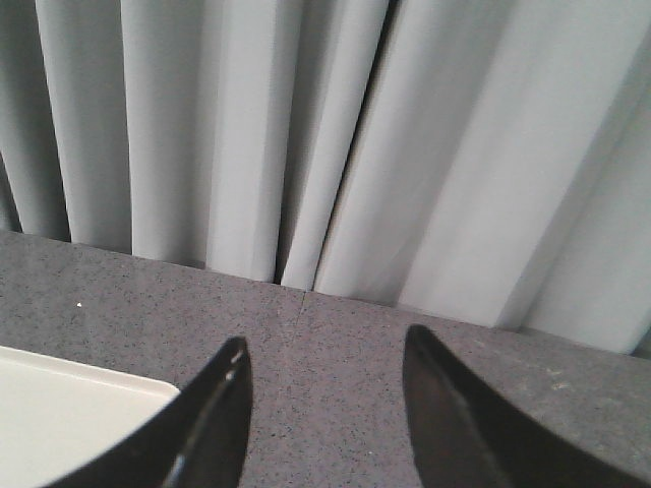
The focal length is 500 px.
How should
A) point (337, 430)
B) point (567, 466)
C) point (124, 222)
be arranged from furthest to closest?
point (124, 222) > point (337, 430) > point (567, 466)

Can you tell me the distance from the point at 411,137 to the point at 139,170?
312mm

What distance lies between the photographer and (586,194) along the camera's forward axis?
0.547m

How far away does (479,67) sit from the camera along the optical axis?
514mm

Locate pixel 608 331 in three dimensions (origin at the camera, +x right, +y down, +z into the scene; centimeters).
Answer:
(36.1, 12.6, 63.8)

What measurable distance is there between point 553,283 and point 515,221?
0.453ft

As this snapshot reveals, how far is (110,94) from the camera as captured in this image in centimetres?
57.7

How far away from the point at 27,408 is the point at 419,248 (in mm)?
456

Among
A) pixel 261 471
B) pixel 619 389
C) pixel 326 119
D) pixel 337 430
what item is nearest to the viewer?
pixel 261 471

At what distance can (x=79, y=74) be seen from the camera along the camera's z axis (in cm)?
55.4

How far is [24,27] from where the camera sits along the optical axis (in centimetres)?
54.5

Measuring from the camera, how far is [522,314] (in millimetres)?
651

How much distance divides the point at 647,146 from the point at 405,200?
0.256 metres

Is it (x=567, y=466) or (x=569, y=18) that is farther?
(x=569, y=18)

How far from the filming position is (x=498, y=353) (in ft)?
1.988

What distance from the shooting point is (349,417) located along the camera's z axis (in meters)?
0.500

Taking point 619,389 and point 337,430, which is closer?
point 337,430

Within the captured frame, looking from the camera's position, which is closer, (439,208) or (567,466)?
(567,466)

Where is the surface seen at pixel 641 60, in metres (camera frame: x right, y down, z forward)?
(0.287, -0.155, 0.454)

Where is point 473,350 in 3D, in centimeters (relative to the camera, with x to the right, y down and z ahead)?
(18.1, 14.1, 60.3)

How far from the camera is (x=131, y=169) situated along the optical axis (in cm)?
58.4

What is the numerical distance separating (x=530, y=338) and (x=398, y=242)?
0.678 ft

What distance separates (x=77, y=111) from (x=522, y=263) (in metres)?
0.539
